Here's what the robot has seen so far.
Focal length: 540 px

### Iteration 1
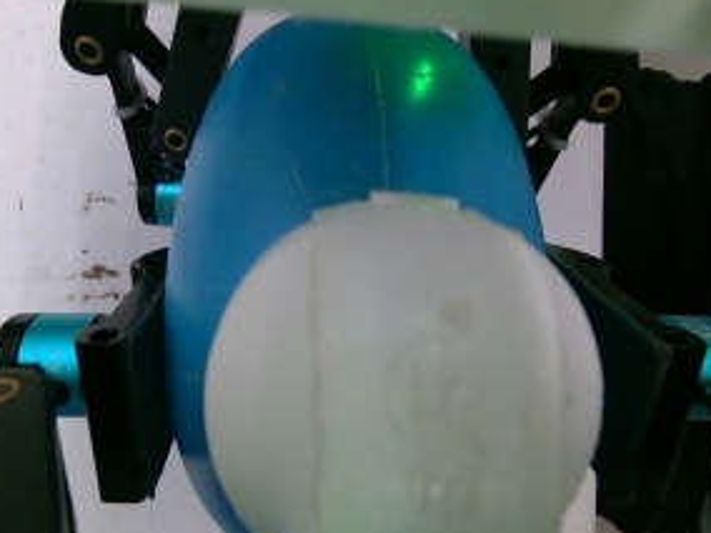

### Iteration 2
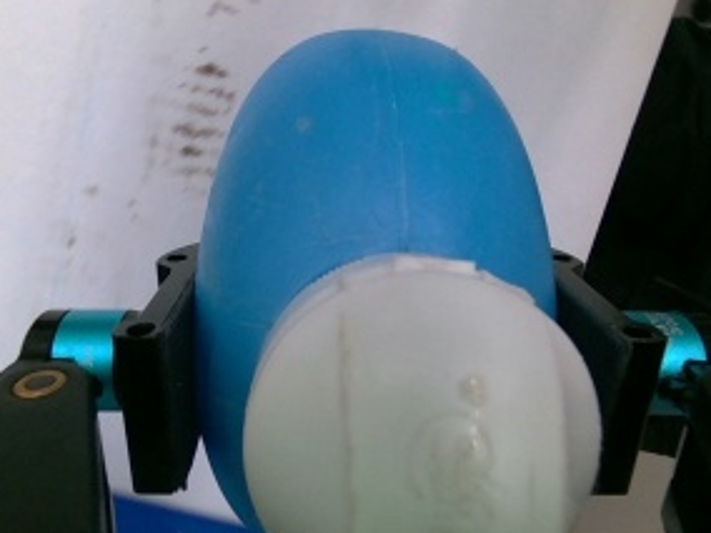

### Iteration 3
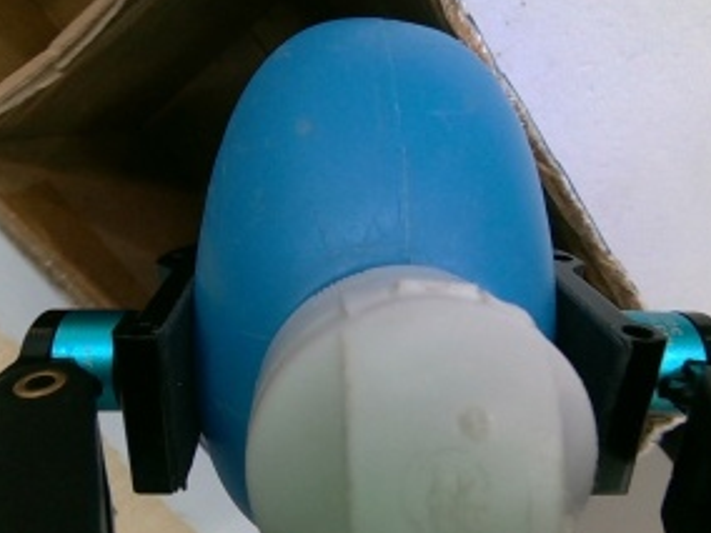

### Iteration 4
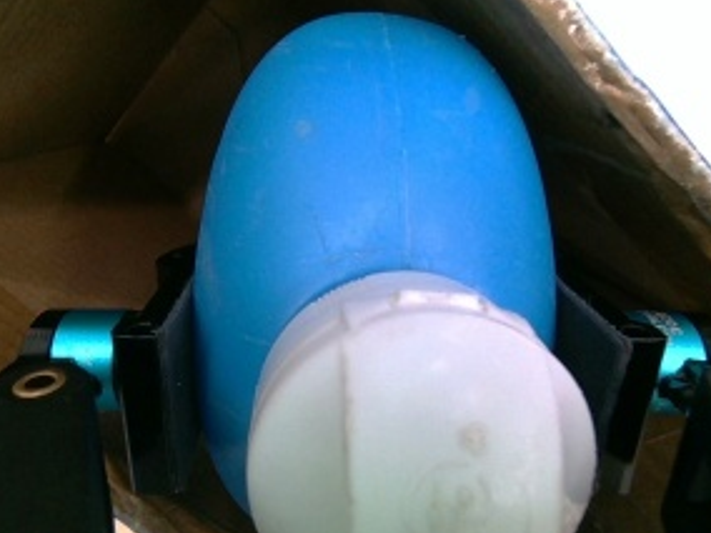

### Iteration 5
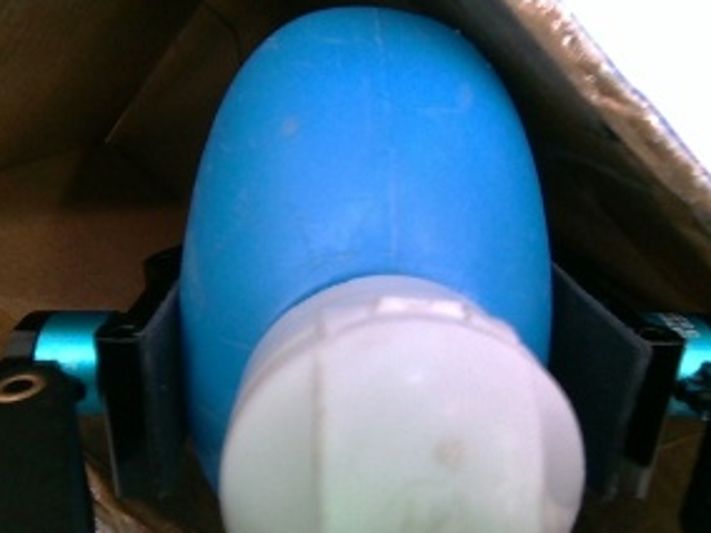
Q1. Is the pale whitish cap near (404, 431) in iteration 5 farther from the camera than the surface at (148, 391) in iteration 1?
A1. No

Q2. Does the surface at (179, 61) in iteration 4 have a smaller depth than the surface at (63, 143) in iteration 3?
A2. No

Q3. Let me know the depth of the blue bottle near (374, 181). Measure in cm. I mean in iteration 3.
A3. 7.9 centimeters

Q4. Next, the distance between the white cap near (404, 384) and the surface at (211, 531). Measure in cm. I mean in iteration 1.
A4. 23.9 centimeters

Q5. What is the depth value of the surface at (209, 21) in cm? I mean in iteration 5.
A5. 22.5 centimeters

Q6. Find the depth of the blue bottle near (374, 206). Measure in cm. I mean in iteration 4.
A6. 7.6 centimeters

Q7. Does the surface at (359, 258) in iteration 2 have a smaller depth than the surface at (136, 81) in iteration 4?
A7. Yes

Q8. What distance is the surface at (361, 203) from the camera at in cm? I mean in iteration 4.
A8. 7.6 centimeters

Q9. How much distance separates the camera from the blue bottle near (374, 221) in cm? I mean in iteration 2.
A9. 7.5 centimeters

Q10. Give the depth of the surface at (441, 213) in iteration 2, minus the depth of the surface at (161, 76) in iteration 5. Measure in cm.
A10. -15.1 centimeters

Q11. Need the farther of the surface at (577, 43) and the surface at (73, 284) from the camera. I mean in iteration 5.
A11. The surface at (73, 284)

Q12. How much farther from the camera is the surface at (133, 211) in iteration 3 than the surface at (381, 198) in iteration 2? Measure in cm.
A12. 9.9 centimeters

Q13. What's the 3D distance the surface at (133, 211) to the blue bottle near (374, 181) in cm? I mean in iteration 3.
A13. 12.3 centimeters

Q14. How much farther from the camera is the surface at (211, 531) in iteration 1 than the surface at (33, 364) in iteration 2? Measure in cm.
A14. 17.5 centimeters

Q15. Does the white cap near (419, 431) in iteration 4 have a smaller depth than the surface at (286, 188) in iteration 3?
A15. Yes

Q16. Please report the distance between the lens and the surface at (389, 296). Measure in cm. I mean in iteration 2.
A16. 6.2 centimeters

